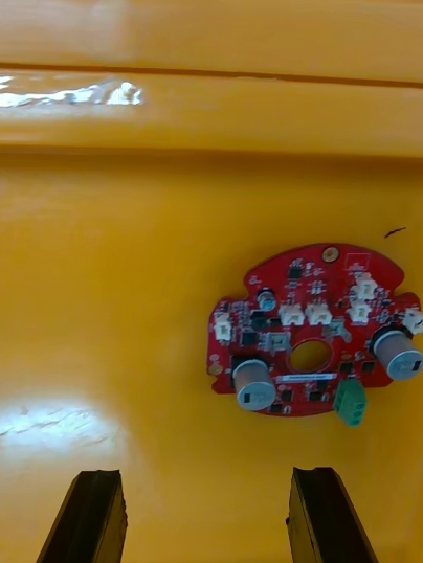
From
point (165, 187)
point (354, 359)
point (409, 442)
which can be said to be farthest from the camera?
point (409, 442)

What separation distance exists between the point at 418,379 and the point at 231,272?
0.361ft

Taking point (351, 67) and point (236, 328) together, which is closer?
point (351, 67)

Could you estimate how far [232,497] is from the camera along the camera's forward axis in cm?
21.5

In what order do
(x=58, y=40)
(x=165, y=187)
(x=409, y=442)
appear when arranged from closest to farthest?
(x=58, y=40) < (x=165, y=187) < (x=409, y=442)

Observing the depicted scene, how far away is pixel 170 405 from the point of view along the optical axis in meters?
0.191

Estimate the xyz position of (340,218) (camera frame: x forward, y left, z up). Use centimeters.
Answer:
(16.8, -5.3, 2.6)

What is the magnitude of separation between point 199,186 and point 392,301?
9.3 centimetres

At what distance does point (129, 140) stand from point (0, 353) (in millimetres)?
125

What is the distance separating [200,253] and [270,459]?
0.116 metres

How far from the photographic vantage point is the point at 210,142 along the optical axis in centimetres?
9.3

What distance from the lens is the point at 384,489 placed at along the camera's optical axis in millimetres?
224

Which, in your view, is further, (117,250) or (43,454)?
(43,454)

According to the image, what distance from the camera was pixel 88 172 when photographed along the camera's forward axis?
153 millimetres

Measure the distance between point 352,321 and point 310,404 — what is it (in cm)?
4.8

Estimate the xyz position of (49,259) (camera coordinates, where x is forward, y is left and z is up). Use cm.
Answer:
(16.2, 6.4, 0.9)

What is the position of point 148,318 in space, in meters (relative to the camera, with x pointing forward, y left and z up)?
(0.175, 0.027, -0.016)

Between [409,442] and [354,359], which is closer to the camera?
[354,359]

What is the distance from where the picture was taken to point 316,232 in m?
0.169

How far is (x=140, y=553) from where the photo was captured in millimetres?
222

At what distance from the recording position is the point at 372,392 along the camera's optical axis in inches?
7.87

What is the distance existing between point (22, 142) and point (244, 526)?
0.724ft

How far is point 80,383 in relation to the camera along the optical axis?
0.597 ft
